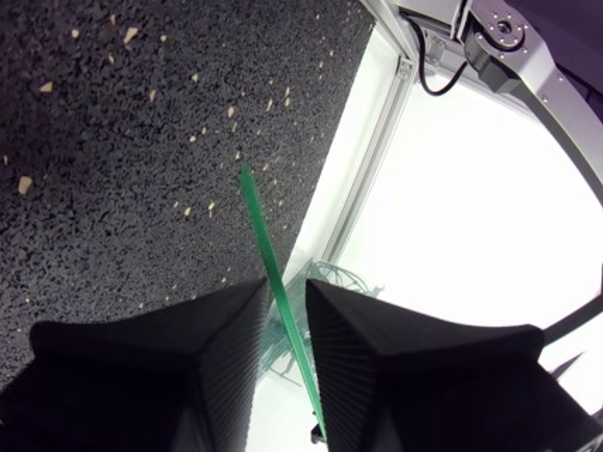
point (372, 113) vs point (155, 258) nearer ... point (155, 258)
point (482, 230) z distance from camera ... 26.3 in
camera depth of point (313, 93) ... 9.2 in
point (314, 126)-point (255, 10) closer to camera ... point (255, 10)
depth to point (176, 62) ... 4.0 in
